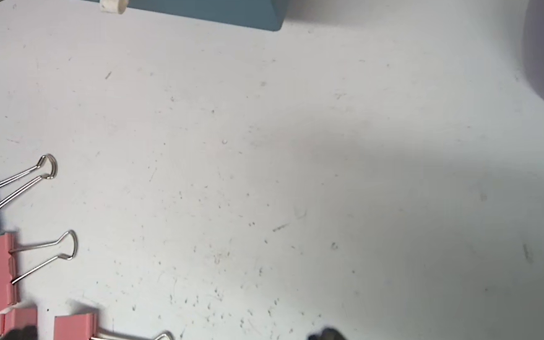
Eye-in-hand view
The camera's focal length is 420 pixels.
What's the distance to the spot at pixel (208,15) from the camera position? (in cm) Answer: approximately 23.3 cm
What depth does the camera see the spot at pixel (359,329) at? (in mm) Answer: approximately 257 mm
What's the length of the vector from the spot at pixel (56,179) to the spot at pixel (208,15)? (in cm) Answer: approximately 18.6 cm
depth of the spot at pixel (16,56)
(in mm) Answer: approximately 361 mm
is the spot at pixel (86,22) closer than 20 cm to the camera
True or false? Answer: false
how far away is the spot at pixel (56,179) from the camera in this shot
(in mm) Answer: approximately 314 mm
